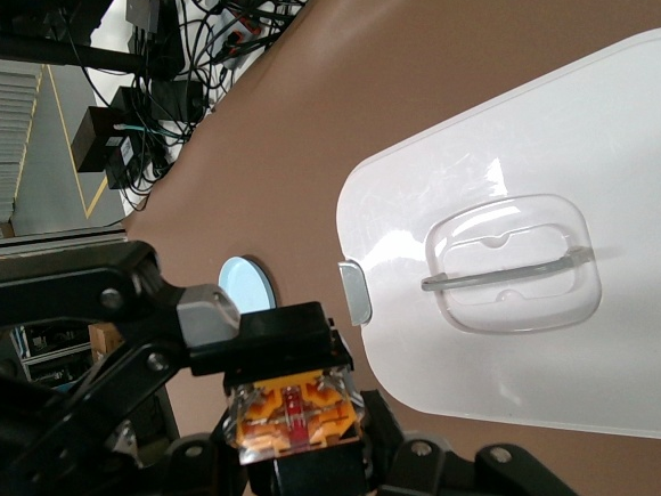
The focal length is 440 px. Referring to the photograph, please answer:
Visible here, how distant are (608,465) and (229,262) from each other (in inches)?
26.76

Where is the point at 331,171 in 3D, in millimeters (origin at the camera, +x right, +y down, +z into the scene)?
(1, -112, 650)

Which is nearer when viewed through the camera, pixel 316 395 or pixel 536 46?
pixel 316 395

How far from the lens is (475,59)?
467 mm

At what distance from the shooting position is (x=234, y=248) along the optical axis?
879 mm

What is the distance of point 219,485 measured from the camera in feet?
0.357

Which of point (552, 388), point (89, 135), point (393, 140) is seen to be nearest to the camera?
point (552, 388)

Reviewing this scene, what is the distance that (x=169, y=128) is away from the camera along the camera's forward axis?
992 mm

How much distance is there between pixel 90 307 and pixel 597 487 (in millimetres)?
512

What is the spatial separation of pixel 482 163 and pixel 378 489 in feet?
0.906

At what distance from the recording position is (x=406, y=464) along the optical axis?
0.105 metres

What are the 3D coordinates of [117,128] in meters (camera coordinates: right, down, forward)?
(-0.507, -0.286, 1.058)

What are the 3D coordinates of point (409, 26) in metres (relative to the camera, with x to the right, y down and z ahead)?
(0.094, -0.263, 0.520)

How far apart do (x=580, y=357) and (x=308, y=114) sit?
50.9 cm

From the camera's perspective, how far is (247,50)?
28.69 inches

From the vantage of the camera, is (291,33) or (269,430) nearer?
(269,430)

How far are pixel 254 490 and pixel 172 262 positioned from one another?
1.056 m

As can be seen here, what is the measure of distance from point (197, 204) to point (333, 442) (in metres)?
0.914

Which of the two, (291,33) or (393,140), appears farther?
(291,33)

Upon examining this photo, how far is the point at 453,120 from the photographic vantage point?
0.336 meters

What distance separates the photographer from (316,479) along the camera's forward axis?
0.112 metres

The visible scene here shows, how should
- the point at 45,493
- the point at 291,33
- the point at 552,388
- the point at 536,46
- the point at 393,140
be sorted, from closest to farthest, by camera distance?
the point at 45,493 < the point at 552,388 < the point at 536,46 < the point at 393,140 < the point at 291,33

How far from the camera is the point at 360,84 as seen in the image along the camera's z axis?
0.586 metres
